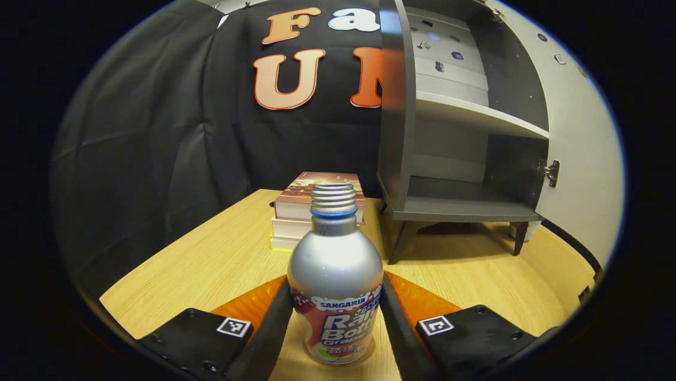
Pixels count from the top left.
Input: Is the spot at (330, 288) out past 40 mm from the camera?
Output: yes
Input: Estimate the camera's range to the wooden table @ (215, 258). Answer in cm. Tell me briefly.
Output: From the viewpoint of this photo, the wooden table @ (215, 258) is 32.5 cm away.
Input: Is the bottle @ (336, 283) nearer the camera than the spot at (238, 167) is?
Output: yes
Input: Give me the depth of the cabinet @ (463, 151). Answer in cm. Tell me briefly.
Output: The distance from the camera to the cabinet @ (463, 151) is 48.2 cm.
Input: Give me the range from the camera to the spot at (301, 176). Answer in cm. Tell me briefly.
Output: The spot at (301, 176) has a depth from the camera of 49.4 cm.
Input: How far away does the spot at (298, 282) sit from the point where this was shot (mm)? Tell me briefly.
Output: The depth of the spot at (298, 282) is 98 mm.
